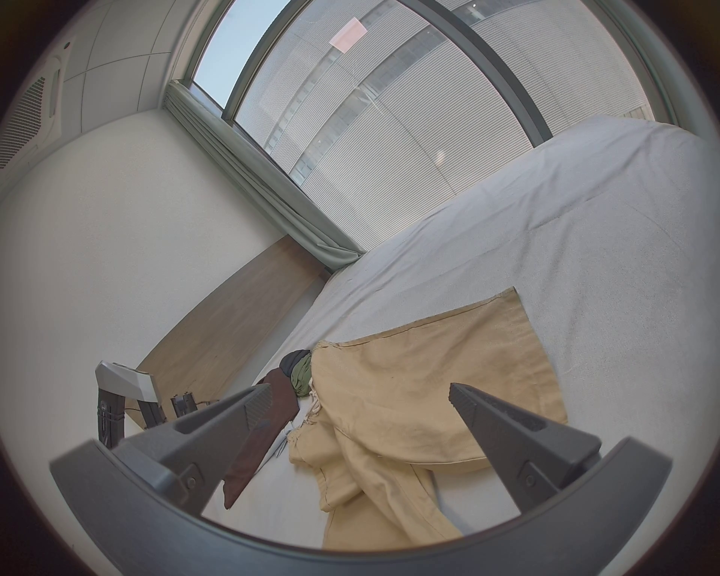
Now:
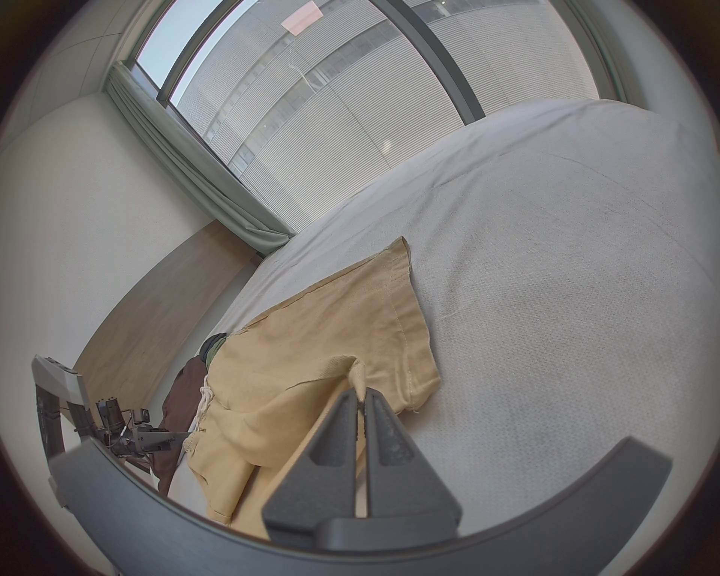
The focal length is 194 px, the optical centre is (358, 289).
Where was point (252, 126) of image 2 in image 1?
[321, 147]
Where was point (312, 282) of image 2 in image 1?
[413, 316]
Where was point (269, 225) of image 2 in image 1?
[339, 243]
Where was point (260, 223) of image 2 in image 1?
[331, 241]
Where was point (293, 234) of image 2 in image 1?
[362, 252]
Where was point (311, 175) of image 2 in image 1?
[380, 195]
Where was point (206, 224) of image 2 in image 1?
[278, 239]
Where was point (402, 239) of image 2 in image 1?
[513, 289]
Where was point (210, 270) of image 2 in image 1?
[282, 283]
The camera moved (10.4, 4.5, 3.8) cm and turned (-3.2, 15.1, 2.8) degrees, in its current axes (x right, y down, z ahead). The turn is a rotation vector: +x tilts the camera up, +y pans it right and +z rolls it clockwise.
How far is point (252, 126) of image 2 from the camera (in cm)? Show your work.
In image 1: (321, 147)
Lens distortion: too large to triangulate
Estimated depth ≈ 90.4 cm
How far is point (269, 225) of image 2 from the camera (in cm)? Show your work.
In image 1: (339, 243)
Lens distortion: too large to triangulate
Estimated depth ≈ 118.4 cm
